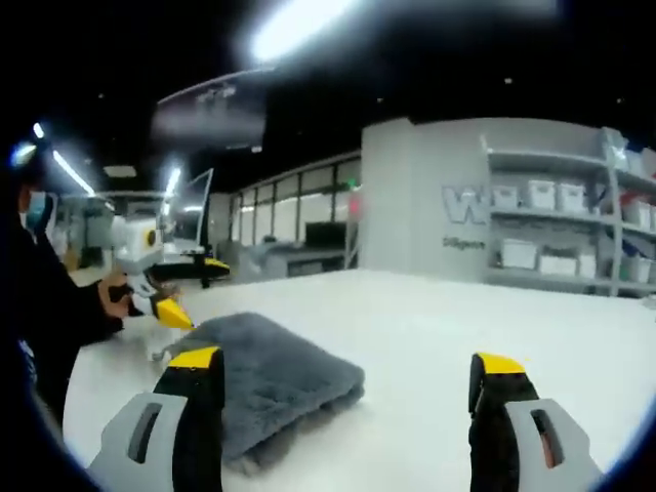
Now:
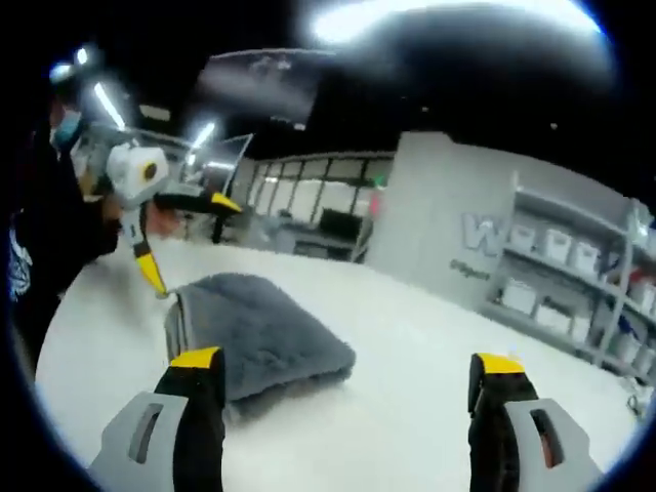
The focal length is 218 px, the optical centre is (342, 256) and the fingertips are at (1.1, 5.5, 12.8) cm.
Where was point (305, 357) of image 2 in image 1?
[308, 391]
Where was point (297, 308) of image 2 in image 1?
[294, 337]
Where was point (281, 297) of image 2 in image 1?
[275, 330]
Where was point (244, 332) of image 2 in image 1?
[242, 379]
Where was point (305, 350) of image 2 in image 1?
[307, 382]
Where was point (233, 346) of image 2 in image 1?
[232, 397]
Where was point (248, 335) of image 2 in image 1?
[246, 381]
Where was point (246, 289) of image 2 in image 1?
[239, 330]
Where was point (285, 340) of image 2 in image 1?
[285, 377]
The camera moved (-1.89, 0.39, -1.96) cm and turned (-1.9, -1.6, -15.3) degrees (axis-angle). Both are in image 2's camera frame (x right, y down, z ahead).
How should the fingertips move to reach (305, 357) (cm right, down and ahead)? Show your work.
Same point in image 1: (308, 391)
Lens distortion: too large to triangulate
Depth by eye ~ 16.9 cm
Right of the camera ~ -3.1 cm
Down from the camera ~ 8.6 cm
From the fingertips = (right, down, depth) - fingertips = (-3.1, 8.6, 16.9) - (1.1, 5.5, 12.8) = (-4.2, 3.1, 4.1) cm
Between the fingers? no
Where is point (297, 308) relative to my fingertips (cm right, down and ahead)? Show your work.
Same point in image 1: (294, 337)
Lens distortion: too large to triangulate
Depth by eye ~ 25.8 cm
Right of the camera ~ -5.5 cm
Down from the camera ~ 6.4 cm
From the fingertips = (right, down, depth) - fingertips = (-5.5, 6.4, 25.8) - (1.1, 5.5, 12.8) = (-6.6, 0.9, 13.0) cm
Between the fingers? no
